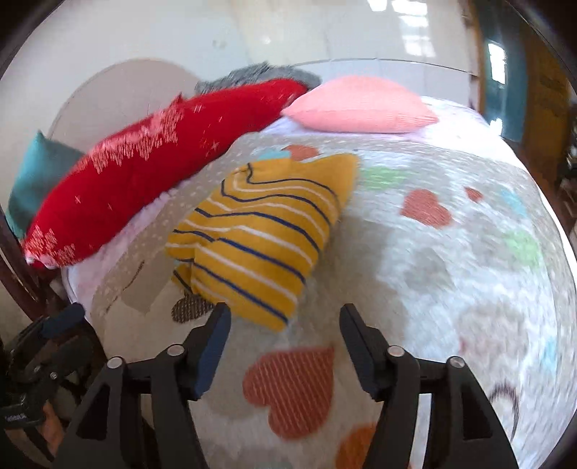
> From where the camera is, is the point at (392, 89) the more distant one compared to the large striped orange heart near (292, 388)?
yes
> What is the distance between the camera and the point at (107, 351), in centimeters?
about 24.1 centimeters
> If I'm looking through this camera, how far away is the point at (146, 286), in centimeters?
about 30.4 centimeters
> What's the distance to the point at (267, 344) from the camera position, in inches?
about 8.3 inches
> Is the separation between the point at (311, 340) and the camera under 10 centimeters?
no
